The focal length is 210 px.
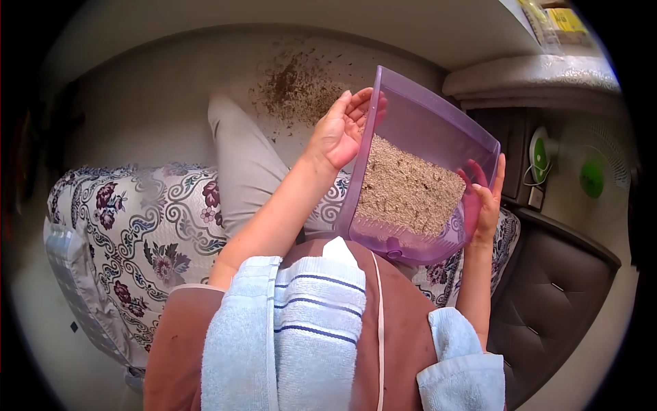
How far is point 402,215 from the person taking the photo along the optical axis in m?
0.329

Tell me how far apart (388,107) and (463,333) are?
0.984ft

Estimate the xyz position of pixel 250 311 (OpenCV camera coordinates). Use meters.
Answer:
(-0.061, 0.079, 0.156)

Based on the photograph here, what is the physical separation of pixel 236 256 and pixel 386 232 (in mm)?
234

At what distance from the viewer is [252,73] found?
0.684 m

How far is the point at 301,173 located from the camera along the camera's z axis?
265 mm

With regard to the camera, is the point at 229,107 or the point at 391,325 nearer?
the point at 391,325

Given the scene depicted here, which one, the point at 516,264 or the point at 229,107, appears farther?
the point at 516,264

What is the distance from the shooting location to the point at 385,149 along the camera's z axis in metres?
0.289

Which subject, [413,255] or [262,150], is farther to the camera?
[262,150]

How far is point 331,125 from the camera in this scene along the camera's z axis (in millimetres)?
255

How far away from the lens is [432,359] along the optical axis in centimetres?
15.1

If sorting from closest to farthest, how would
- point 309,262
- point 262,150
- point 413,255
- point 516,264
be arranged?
point 309,262
point 413,255
point 262,150
point 516,264

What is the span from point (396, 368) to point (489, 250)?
0.268m

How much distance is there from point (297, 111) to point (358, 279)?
31.19 inches

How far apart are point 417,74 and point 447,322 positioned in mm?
1049

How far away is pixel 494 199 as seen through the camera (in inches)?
10.46

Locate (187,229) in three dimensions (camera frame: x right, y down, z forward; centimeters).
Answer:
(-31.8, 2.9, 42.0)

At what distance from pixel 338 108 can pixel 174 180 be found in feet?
1.407

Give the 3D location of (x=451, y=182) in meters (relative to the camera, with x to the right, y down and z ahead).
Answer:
(0.222, -0.060, 0.312)

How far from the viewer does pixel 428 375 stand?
0.421 ft

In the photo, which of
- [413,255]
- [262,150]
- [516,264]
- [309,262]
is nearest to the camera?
[309,262]

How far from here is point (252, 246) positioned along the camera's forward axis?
9.96 inches
